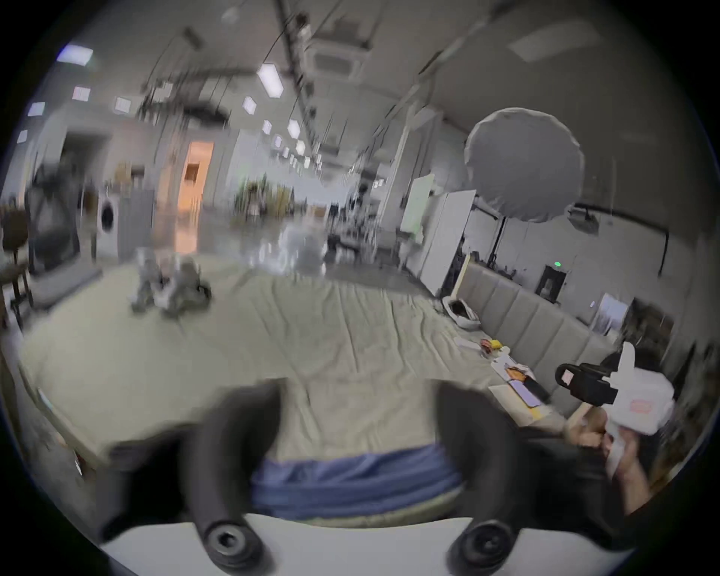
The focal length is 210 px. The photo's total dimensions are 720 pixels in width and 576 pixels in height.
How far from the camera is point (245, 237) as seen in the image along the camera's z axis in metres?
3.77

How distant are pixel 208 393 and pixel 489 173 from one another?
172.3 centimetres

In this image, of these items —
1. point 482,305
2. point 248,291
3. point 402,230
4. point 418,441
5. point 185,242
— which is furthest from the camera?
point 402,230

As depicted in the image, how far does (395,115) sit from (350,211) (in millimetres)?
4405

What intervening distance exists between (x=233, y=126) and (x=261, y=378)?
8100 mm

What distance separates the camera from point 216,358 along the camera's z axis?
43.5 cm

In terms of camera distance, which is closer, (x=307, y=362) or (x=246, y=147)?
(x=307, y=362)

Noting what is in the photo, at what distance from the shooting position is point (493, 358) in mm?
862

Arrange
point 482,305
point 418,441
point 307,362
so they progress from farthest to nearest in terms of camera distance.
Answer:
1. point 482,305
2. point 307,362
3. point 418,441

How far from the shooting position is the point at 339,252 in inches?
149.91

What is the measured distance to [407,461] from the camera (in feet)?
1.10

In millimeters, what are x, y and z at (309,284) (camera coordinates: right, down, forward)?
(-259, -23, 1081)

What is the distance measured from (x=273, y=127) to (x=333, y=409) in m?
8.38

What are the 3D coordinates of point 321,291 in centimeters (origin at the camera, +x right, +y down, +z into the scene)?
(-19.0, 1.3, 103.6)

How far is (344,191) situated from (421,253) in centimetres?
460.6

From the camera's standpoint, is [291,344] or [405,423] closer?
[405,423]

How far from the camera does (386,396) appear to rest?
0.51m

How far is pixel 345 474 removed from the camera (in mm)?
282

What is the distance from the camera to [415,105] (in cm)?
470.8

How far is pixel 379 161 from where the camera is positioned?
22.326 feet

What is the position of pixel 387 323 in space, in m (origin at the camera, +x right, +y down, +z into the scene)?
(0.124, 0.149, 0.925)

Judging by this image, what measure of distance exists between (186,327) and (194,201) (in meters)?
7.47

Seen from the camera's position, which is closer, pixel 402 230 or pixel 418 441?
pixel 418 441
